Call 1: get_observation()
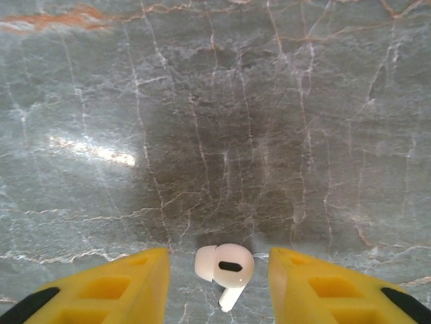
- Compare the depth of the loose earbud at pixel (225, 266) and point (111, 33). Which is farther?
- The loose earbud at pixel (225, 266)
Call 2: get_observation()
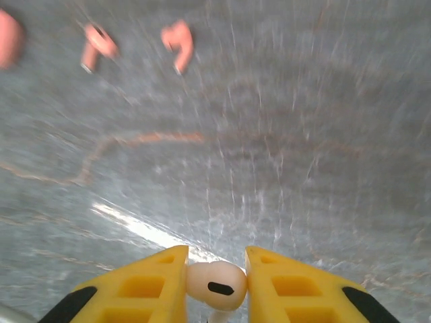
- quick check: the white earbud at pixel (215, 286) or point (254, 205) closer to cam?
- The white earbud at pixel (215, 286)
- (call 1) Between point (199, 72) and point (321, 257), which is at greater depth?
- Point (321, 257)
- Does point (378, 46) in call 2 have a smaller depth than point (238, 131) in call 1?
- No
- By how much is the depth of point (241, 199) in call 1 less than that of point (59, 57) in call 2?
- 11.5 centimeters
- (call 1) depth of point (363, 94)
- 8.0 centimeters
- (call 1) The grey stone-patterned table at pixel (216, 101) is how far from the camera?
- 8.2 centimeters
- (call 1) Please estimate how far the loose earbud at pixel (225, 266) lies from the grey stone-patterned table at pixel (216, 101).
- 5.8 centimeters
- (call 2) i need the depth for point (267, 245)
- 19.1 centimeters
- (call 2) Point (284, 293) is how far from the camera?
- 7.1 centimeters
